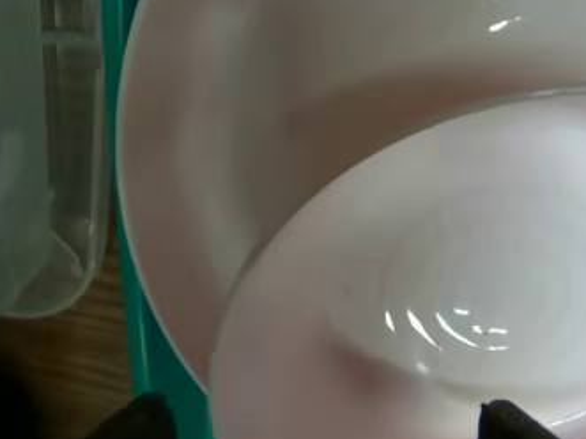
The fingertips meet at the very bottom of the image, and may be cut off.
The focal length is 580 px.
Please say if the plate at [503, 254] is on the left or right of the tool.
right

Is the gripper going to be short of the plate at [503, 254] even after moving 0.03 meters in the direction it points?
Yes.

